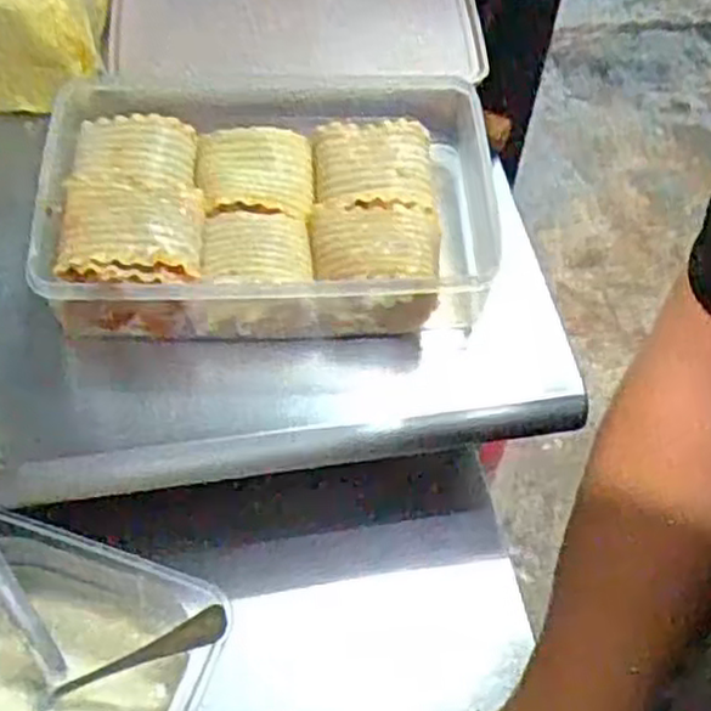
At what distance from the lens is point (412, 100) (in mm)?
662

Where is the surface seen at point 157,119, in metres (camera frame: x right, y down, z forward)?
(-0.133, -0.157, 0.624)

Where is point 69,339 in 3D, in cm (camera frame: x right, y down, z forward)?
(-18.1, -0.9, 58.0)

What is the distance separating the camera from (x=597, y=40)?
211.5 cm

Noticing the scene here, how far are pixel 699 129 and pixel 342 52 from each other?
1444mm

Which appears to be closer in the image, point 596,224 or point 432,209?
point 432,209

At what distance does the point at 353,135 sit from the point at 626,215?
1.325m

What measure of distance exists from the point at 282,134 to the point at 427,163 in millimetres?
102

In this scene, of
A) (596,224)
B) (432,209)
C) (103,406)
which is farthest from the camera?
(596,224)

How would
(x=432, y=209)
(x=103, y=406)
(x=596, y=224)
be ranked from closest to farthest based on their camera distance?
(x=103, y=406)
(x=432, y=209)
(x=596, y=224)

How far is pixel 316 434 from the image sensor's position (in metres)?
0.558

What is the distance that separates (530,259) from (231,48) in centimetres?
28.7

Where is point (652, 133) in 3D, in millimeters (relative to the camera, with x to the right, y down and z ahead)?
(634, -471, 1964)

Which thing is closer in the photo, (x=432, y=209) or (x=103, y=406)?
(x=103, y=406)

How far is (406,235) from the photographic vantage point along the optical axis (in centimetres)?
59.2

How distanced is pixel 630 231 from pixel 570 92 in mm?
419

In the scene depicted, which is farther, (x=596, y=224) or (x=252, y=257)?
(x=596, y=224)

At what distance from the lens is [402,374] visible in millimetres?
595

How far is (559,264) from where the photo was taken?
1767mm

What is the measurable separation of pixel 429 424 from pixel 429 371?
1.61 inches

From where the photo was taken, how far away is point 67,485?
1.760 feet

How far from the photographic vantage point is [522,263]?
0.628 meters

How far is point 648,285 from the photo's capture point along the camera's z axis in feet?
5.629
